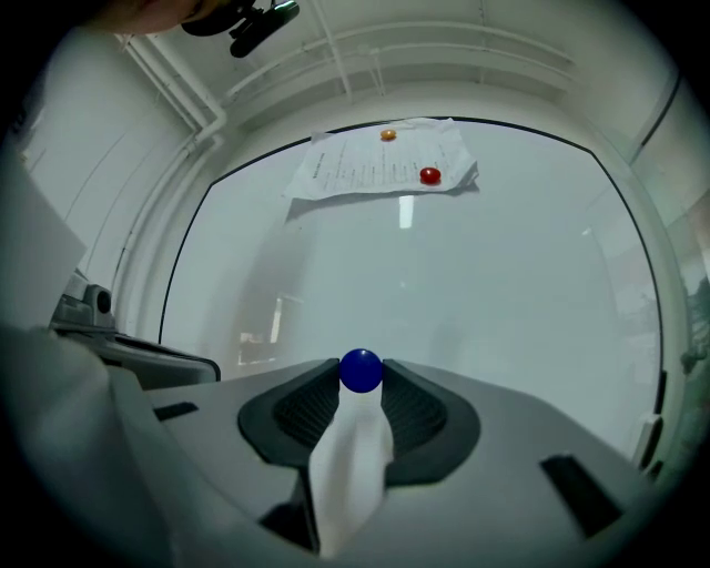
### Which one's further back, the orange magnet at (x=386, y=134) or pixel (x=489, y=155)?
I think the orange magnet at (x=386, y=134).

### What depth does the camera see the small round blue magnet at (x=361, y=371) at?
11 centimeters from the camera.

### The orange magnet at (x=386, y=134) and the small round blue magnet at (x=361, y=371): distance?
Roughly 37 centimeters.

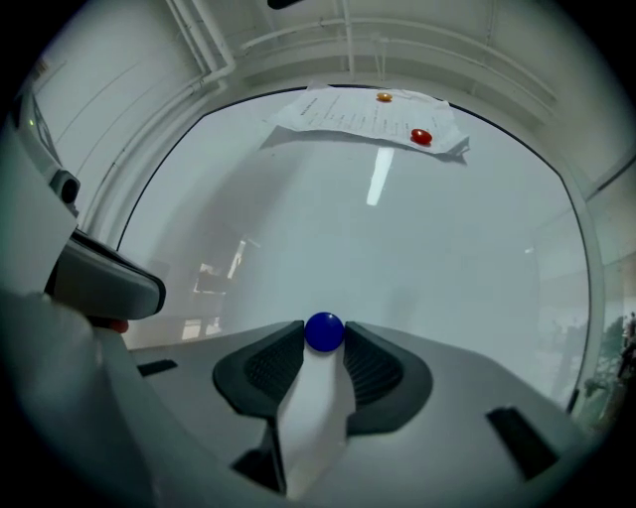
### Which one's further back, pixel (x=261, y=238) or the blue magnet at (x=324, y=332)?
I think pixel (x=261, y=238).

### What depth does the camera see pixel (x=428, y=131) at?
16 centimeters from the camera.

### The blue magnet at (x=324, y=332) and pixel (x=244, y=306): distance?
Roughly 7 centimeters.

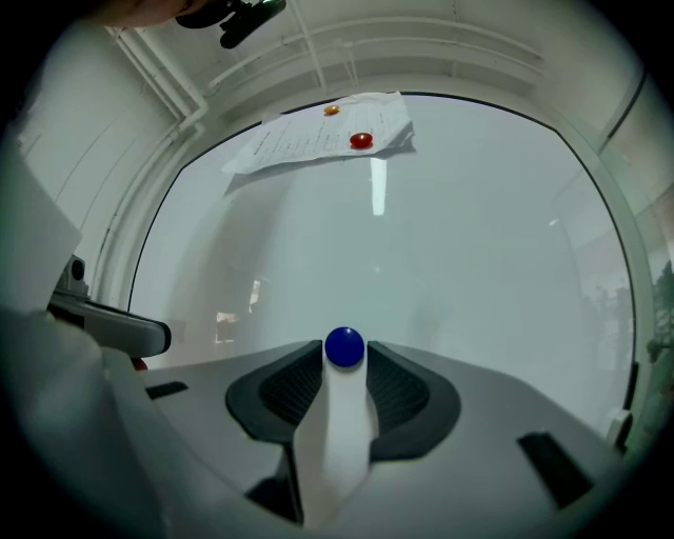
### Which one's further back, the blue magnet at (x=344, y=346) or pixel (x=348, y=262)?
I think pixel (x=348, y=262).

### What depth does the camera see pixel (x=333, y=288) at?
13 centimeters from the camera.

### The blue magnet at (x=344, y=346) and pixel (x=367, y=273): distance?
Roughly 6 centimeters.

